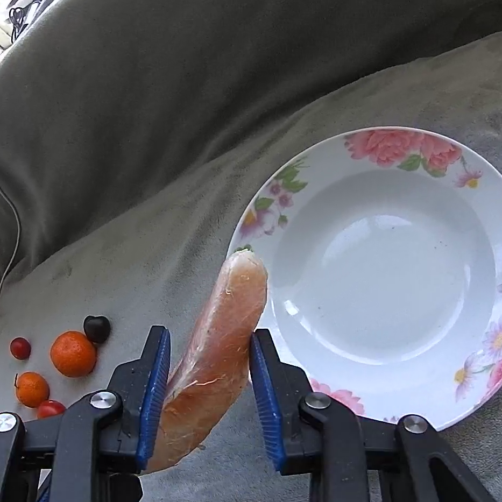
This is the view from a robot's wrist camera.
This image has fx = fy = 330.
Relative to the floral plate at pixel <396, 247>, the peeled pomelo segment is on the left in the image.
Judged by distance to the camera, the peeled pomelo segment versus the floral plate at pixel <396, 247> is closer.
Sliding the floral plate at pixel <396, 247> over to the peeled pomelo segment would move it in the image in this vertical direction: down.
